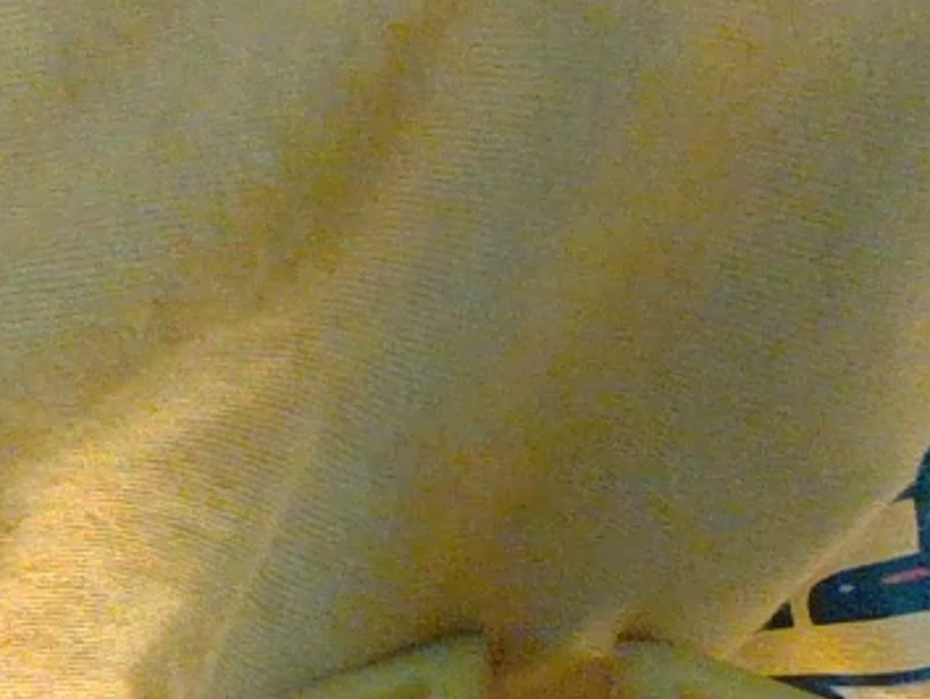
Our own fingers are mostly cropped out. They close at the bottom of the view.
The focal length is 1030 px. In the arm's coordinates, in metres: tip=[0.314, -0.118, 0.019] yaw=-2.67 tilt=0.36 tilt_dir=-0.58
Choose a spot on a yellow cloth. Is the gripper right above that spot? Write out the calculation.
Yellow cloth: at (345, 174)
Where the gripper would land: (558, 671)
Gap right in the image ~ -0.020 m
Gap up in the image ~ 0.047 m
Image right, in the arm's axes = (cos(yaw), sin(yaw)) = (cos(-2.67), sin(-2.67)) = (-0.891, -0.454)
Image up, in the arm's axes = (-sin(yaw), cos(yaw)) = (0.454, -0.891)
Move = gap right * image right + gap up * image up = -0.020 * (-0.891, -0.454) + 0.047 * (0.454, -0.891) = (0.039, -0.033) m
New position = tip + move = (0.314, -0.118) + (0.039, -0.033) = (0.353, -0.151) m
Distance to move = sqrt(0.039**2 + (-0.033)**2) = 0.051 m
Lined up (within 0.02 m)? 0.051 >= 0.02, so no
